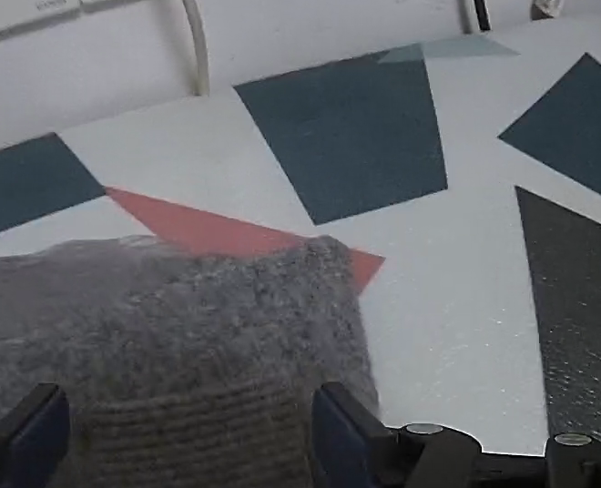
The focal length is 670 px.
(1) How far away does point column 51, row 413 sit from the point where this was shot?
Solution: ~4.5 in.
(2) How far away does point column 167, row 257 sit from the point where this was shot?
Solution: ~10.5 in.
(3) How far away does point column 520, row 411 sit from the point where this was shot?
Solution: ~8.5 in.
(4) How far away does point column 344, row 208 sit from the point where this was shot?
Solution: ~11.4 in.
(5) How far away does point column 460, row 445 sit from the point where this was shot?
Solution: ~3.7 in.
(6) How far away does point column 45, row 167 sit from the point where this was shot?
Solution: ~12.8 in.
